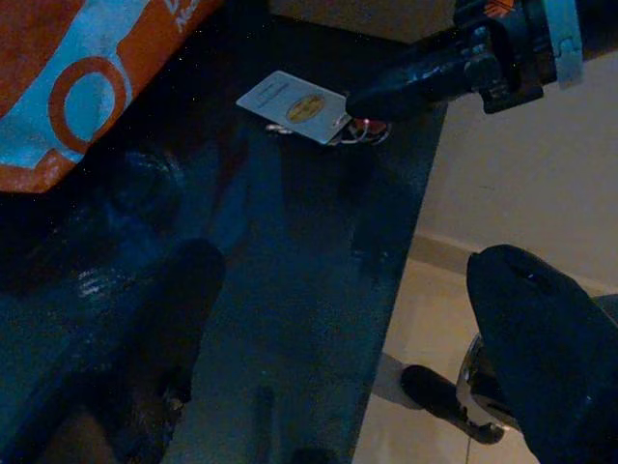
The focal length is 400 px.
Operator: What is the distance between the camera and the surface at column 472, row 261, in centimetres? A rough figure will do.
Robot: 10 cm
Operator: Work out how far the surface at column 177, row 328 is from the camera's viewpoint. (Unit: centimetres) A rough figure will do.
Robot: 8 cm
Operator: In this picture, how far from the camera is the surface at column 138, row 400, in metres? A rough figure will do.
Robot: 0.06 m
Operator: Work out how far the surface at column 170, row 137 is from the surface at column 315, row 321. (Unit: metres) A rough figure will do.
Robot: 0.17 m
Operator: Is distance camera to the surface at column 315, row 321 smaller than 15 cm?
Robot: no
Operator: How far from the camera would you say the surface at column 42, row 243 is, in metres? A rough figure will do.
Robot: 0.24 m
